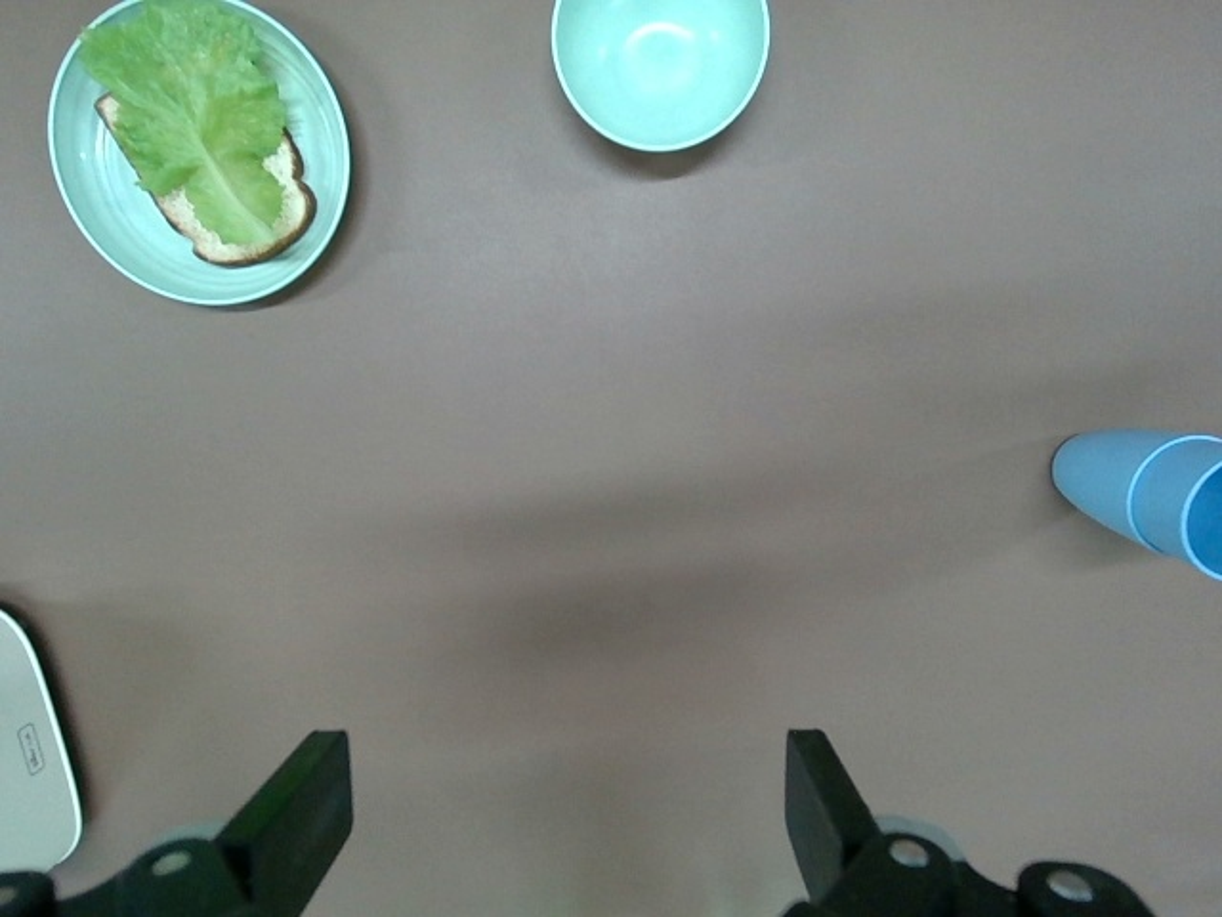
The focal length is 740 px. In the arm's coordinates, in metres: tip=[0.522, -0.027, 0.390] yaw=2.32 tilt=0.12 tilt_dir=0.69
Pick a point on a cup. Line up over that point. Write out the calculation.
Cup: at (1142, 482)
Spot straight below the gripper: (607, 438)
Error right in the picture: about 0.332 m
Error up in the picture: about -0.014 m
Picture right, in the arm's axes = (cos(yaw), sin(yaw)) = (cos(2.32), sin(2.32)) = (-0.681, 0.732)
Picture up, in the arm's axes = (-sin(yaw), cos(yaw)) = (-0.732, -0.681)
Move = error right * picture right + error up * picture up = 0.332 * (-0.681, 0.732) + (-0.014) * (-0.732, -0.681) = (-0.216, 0.253) m
New position = tip + move = (0.522, -0.027) + (-0.216, 0.253) = (0.306, 0.226) m
Length of the move = sqrt((-0.216)^2 + 0.253^2) = 0.333 m
Already lined up (within 0.02 m)? 0.333 >= 0.02, so no
